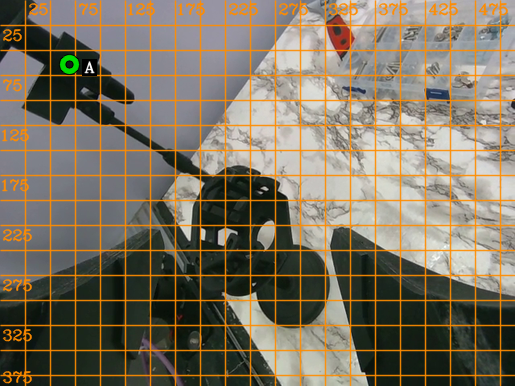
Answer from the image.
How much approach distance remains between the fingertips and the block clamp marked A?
24.2 centimetres
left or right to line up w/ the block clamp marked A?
Left
